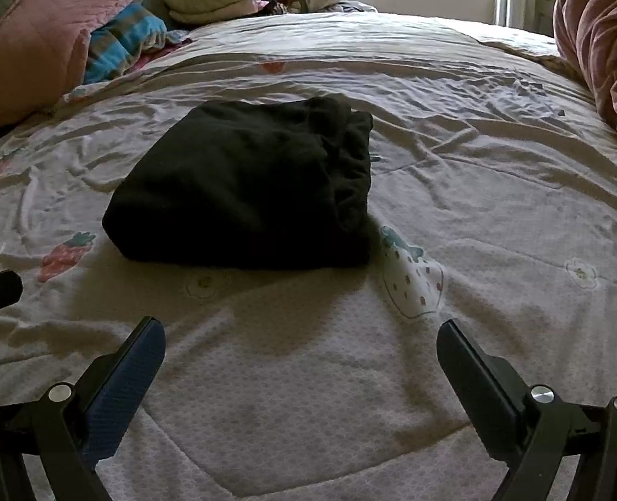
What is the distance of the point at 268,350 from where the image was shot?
18.2 cm

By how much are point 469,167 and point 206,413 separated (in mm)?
315

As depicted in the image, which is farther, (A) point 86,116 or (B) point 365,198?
(A) point 86,116

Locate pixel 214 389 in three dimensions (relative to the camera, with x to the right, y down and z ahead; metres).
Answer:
(-0.049, 0.074, 0.165)

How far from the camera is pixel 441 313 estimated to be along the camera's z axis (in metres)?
0.178

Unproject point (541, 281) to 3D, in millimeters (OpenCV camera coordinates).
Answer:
(161, 24, 193)

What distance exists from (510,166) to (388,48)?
1.966 feet

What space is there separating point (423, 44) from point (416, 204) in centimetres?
74.3

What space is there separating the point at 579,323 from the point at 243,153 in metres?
0.274

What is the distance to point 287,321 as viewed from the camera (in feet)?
0.642

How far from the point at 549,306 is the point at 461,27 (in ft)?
4.602

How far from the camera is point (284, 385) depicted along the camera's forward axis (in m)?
0.166

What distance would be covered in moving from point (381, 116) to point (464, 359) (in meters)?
0.369

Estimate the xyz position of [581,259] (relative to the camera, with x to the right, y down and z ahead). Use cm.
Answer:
(21.7, 1.1, 20.4)

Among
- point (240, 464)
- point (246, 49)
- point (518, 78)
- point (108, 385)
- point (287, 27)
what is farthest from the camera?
point (287, 27)

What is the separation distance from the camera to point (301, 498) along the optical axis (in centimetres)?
12.1

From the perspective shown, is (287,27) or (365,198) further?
(287,27)

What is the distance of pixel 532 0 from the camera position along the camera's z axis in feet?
5.546

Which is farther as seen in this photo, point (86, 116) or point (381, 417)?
point (86, 116)

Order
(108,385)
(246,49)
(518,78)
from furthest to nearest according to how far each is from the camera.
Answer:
(246,49), (518,78), (108,385)

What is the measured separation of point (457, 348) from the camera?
9.6cm

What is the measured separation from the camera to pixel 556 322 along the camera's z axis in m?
0.167

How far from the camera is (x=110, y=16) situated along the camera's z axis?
2.120 ft
